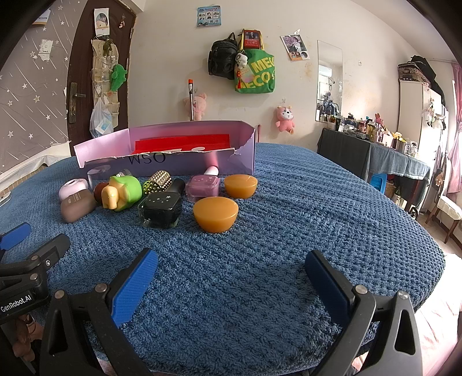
(1) Ignore everything else; how wide is the orange disc at (215,214)?
Solution: About 3.4 cm.
(2) Camera-to-blue cloth at (231,302) range?
Solution: About 8.6 cm.
(3) What's the camera depth reading for the orange disc at (215,214)?
Solution: About 13.7 cm.
(4) Could you tell me how far apart the blue cloth at (231,302) and the brown case at (79,204) really are?
Solution: About 18.4 cm.
